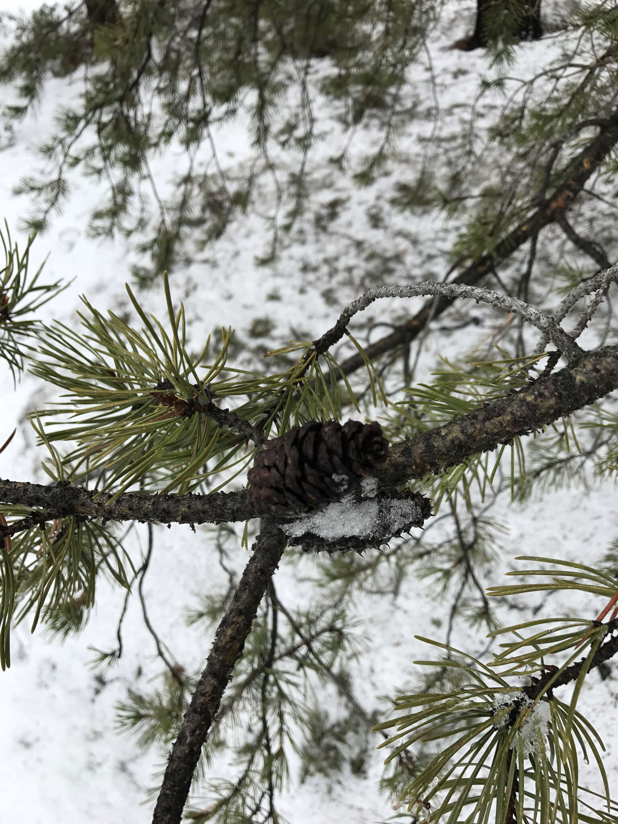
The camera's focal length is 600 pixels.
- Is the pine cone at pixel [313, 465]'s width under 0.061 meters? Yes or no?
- yes
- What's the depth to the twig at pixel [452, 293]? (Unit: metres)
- ~0.241 meters
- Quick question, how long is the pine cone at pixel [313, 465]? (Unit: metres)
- ~0.051 meters
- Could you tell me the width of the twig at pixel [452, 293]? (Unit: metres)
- ~0.006 meters
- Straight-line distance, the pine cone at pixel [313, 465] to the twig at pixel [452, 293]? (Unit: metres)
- ~0.094 meters
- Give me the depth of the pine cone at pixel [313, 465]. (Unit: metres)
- ~0.207 meters
